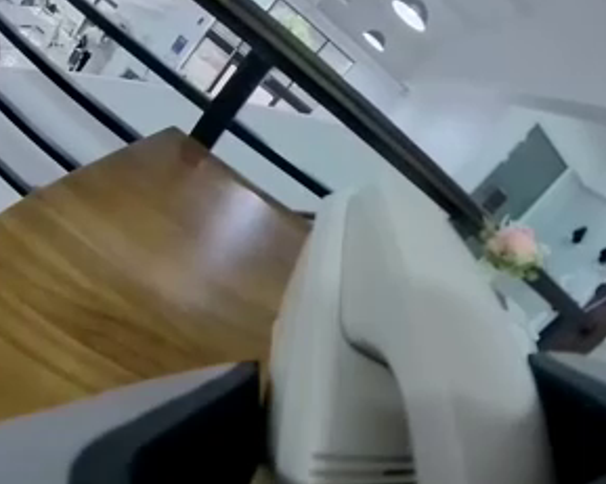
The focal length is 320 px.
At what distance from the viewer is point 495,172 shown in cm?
392.7

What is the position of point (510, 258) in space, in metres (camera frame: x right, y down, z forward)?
(0.541, 0.054, 0.718)

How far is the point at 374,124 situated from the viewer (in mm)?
848

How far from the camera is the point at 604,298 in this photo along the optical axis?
126.7 cm

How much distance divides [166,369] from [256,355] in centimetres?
13.9

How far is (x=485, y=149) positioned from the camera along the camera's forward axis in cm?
381.6

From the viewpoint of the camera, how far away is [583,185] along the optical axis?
151.88 inches

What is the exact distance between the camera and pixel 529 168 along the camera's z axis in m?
3.881

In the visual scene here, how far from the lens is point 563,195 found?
402.4cm

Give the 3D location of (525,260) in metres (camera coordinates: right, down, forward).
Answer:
(0.574, 0.061, 0.696)

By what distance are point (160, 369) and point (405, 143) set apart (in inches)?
32.44

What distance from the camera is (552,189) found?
3999 mm

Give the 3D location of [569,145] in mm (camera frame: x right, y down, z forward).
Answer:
(4043, -1463, 3617)

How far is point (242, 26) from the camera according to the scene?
0.723m
